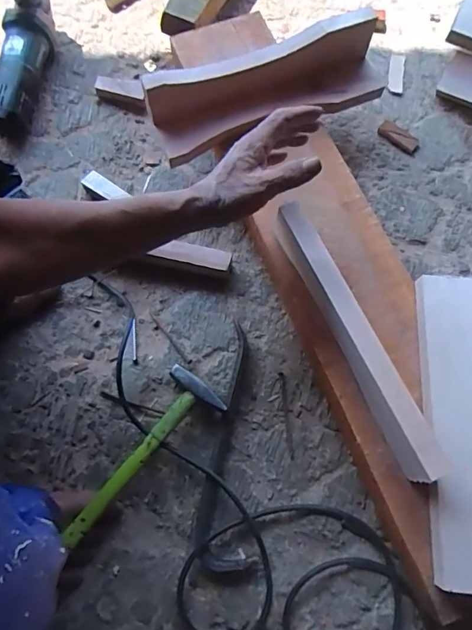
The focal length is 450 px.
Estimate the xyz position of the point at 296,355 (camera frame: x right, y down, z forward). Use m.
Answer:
(0.080, 0.053, 0.605)

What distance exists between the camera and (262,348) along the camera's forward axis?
1.993ft

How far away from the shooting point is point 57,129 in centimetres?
71.9

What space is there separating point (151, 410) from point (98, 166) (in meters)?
0.386

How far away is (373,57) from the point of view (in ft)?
2.442

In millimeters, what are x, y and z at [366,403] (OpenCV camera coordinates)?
(146, 98, 515)

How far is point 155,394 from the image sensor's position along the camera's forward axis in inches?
23.45

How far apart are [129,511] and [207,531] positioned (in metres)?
0.097

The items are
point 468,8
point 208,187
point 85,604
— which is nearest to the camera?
point 208,187

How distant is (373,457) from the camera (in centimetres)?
50.9

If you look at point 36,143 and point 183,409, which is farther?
point 36,143

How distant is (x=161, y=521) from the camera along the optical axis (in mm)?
550

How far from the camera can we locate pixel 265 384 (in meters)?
0.594

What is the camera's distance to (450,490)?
485mm

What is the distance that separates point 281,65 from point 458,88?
0.313m

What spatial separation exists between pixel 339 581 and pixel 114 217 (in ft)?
1.543

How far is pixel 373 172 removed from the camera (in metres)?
0.693

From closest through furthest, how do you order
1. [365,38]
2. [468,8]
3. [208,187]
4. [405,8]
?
[208,187] < [365,38] < [468,8] < [405,8]

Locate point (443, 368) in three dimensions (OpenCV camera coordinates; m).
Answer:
(0.237, 0.060, 0.524)

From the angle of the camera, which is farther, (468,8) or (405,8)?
(405,8)

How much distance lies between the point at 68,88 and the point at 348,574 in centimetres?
81.2

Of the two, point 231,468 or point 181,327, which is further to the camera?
point 181,327

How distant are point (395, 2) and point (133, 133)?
537 mm
